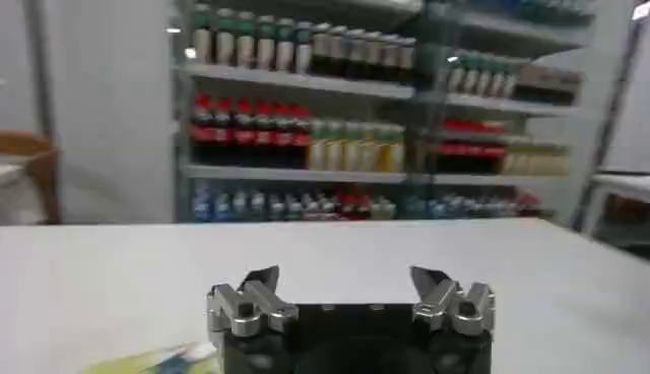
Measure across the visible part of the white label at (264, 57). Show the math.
Actual size ≈ 10.5 cm
Edges: (264, 69), (266, 39)
Size in pixels = √((266 - 264)² + (69 - 39)²) = 30 px
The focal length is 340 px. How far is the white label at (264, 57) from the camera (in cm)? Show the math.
Depth = focal length · actual size / size in pixels = 340 · 10.5 / 30 = 119.0 cm
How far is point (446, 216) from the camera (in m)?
1.62
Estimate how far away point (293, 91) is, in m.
1.59
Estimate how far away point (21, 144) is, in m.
1.31
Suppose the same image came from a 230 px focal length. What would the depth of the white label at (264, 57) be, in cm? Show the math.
Depth = focal length · actual size / size in pixels = 230 · 10.5 / 30 = 80.5 cm
